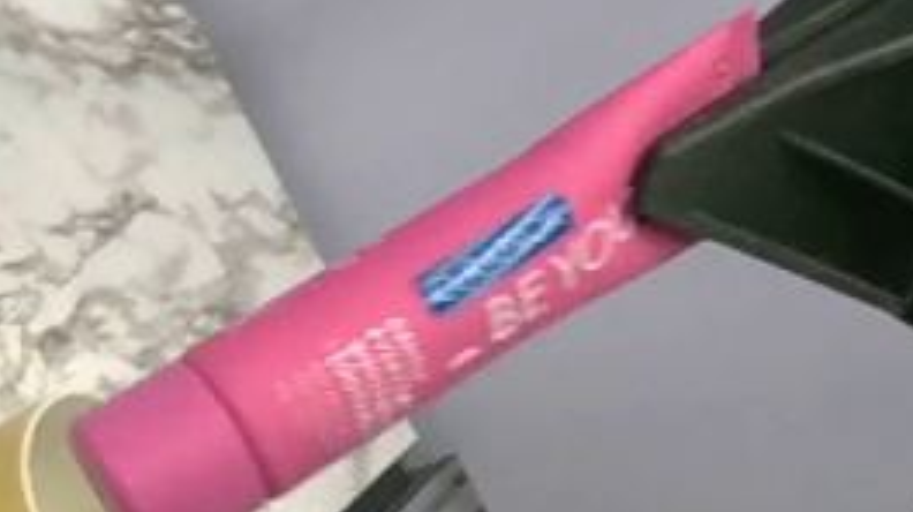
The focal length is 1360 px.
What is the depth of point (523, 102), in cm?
86.1
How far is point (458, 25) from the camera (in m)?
0.859
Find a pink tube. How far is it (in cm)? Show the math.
Location: (395, 323)
Edge pixels: (408, 224), (490, 357)
Span in pixels = √((490 − 408)² + (357 − 224)²) = 156 px
True span ≈ 2.7 cm
Depth = focal length × true span / span in pixels = 1360 × 2.7 / 156 = 23.5 cm
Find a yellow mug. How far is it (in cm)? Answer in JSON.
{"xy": [19, 503], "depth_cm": 42.3}
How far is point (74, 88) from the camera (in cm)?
72.5
